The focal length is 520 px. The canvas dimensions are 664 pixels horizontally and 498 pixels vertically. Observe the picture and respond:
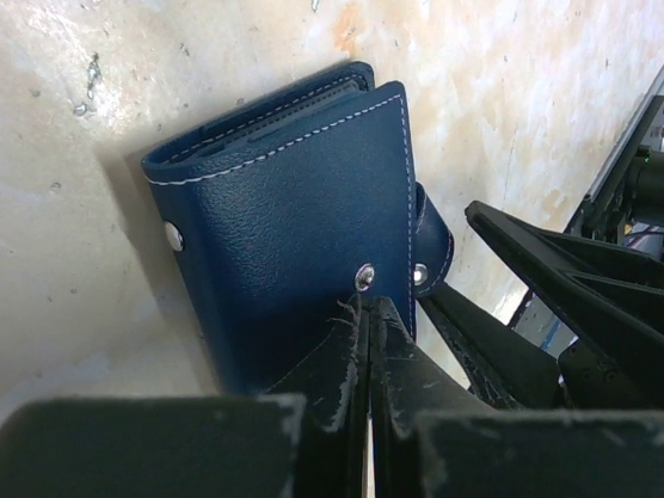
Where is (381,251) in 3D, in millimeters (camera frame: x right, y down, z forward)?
(15, 1, 149)

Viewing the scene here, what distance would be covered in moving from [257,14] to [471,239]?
153 mm

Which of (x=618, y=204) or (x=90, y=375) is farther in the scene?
(x=618, y=204)

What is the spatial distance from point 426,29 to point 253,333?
115 mm

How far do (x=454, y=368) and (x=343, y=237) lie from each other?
15.2cm

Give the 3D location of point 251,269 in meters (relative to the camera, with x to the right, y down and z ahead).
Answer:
(-0.018, 0.005, 0.119)

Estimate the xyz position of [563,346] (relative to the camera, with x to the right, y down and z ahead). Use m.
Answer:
(0.178, 0.076, 0.385)

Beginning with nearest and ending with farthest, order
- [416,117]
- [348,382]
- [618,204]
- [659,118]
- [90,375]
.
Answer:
[348,382], [90,375], [416,117], [618,204], [659,118]

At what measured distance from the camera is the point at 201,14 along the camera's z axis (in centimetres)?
10.9

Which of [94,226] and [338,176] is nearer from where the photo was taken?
[94,226]

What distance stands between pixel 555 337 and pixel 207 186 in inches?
13.33

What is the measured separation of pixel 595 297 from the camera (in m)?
0.157

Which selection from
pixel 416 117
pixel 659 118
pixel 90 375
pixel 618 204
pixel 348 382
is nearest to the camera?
pixel 348 382

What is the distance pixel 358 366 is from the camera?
9.4 cm

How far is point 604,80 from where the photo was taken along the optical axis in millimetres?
336

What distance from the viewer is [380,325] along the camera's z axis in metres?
0.118

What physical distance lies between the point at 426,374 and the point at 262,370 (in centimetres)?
5.7

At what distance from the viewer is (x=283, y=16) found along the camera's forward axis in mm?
125

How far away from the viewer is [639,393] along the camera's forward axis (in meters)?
0.145

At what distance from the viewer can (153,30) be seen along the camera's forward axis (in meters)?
0.103

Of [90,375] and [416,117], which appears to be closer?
[90,375]

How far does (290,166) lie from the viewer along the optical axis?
11.7 centimetres

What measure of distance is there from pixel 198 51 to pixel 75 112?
0.029m
